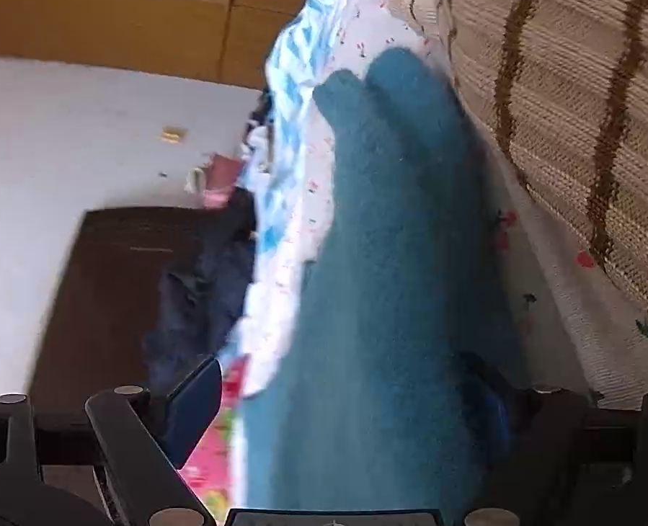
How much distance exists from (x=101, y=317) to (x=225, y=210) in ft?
1.727

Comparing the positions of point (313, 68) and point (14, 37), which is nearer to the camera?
point (313, 68)

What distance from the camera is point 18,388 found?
132.4 cm

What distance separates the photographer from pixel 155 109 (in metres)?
2.223

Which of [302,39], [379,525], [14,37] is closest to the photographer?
[379,525]

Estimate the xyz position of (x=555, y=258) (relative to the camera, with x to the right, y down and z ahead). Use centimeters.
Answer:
(6.6, -0.1, 14.5)

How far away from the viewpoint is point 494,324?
16.3 centimetres

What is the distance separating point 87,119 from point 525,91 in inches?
91.12

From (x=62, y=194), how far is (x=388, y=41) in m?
1.788

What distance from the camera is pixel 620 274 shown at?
0.084 metres

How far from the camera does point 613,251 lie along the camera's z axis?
0.083m

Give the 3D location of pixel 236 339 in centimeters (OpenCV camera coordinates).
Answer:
(-17.2, 14.9, 104.0)

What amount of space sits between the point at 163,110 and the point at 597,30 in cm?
236.7

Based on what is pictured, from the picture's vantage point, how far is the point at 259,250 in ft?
3.296

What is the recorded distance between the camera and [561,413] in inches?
3.23

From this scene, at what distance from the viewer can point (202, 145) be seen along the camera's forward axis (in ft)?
7.026

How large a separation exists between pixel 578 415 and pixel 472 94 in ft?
0.234

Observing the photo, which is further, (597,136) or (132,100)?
(132,100)

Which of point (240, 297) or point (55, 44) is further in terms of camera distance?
point (55, 44)

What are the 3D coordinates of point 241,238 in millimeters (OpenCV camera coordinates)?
(-174, -52, 1135)

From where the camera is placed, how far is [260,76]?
2407mm

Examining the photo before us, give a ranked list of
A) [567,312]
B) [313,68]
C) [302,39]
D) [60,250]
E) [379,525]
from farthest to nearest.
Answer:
[60,250] > [302,39] > [313,68] > [567,312] > [379,525]

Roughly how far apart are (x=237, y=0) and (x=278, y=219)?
5.404 feet
